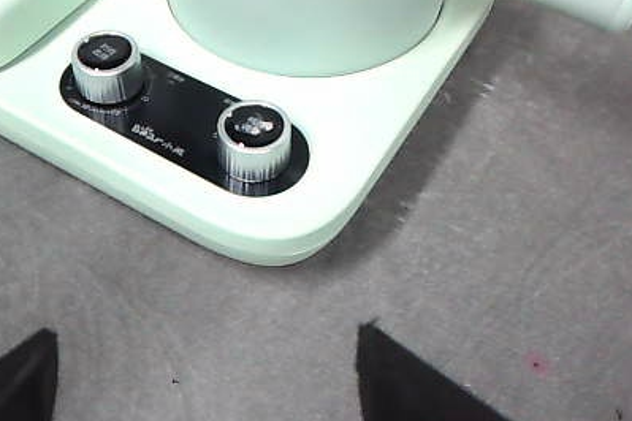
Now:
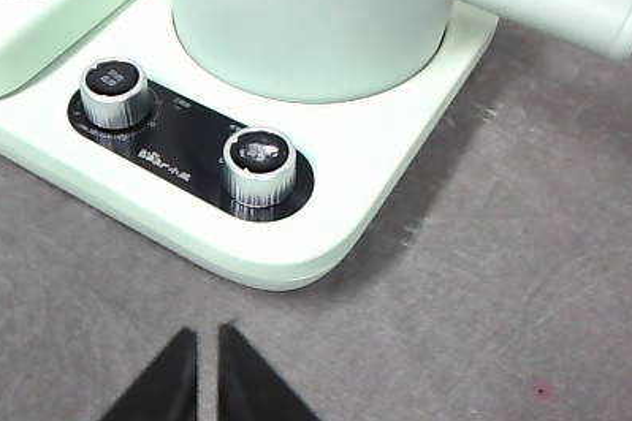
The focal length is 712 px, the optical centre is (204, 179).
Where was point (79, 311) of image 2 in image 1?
[73, 287]
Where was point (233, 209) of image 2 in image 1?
[228, 184]
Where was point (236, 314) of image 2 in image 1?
[231, 289]
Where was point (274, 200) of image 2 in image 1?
[269, 174]
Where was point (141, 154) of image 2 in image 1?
[135, 129]
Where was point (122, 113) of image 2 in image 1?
[115, 87]
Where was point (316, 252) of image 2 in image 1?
[311, 227]
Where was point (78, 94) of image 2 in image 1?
[70, 68]
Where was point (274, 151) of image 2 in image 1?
[269, 125]
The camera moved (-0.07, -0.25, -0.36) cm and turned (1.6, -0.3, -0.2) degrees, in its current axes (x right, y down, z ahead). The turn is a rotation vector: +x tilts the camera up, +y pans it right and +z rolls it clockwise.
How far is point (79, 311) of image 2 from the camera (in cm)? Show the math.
Same point in image 1: (73, 287)
Lens distortion: small
Without the rotation = (73, 287) rotated by (-1.6, 0.3, 0.2) degrees = (76, 307)
Shift in y = 307 - 311 = -4 px, too small to triangulate
Depth ≈ 35.1 cm
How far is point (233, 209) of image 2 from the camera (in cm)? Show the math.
Same point in image 1: (228, 184)
Lens distortion: small
Without the rotation = (228, 184) rotated by (-1.6, 0.3, 0.2) degrees = (232, 204)
Shift in y = 204 - 209 = -5 px, too small to triangulate
Depth ≈ 32.0 cm
